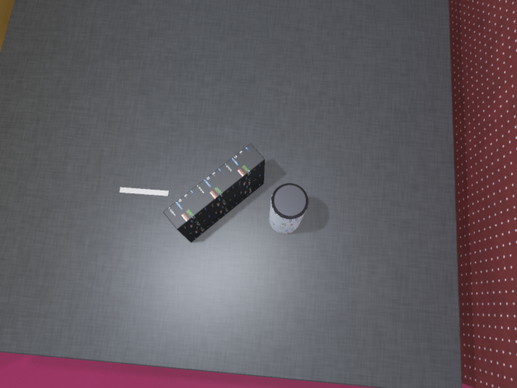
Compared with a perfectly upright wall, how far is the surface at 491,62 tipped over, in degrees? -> 0 deg.
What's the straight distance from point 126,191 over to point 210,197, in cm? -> 20.9 centimeters.
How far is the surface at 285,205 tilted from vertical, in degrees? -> 90 deg.
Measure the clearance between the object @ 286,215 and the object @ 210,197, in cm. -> 4.4 centimeters.
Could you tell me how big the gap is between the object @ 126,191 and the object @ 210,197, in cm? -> 5.7 centimeters.
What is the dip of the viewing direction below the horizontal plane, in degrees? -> 75 deg.
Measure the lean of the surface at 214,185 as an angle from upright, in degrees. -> 90 deg.
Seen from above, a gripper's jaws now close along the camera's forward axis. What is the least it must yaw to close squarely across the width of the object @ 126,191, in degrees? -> 4 deg.
